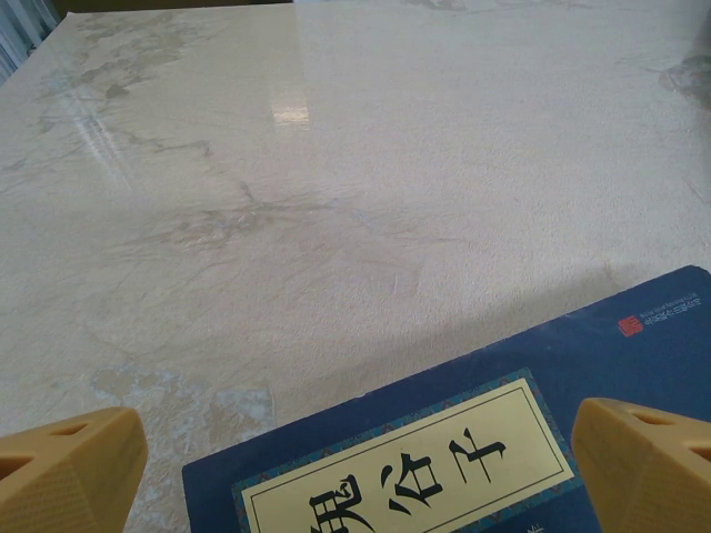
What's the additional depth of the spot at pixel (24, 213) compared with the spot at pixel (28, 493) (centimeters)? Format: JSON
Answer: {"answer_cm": 16.3}
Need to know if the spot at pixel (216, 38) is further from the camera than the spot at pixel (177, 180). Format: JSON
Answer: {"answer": true}
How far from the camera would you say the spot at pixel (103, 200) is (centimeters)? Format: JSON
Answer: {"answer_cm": 23.0}
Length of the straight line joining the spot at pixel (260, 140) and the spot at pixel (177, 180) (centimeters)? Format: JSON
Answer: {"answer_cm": 5.3}
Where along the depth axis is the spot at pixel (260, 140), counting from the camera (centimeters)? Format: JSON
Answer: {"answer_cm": 25.4}
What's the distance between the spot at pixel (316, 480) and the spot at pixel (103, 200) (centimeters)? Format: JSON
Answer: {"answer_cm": 18.8}
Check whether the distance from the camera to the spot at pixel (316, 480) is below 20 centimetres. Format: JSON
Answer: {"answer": true}
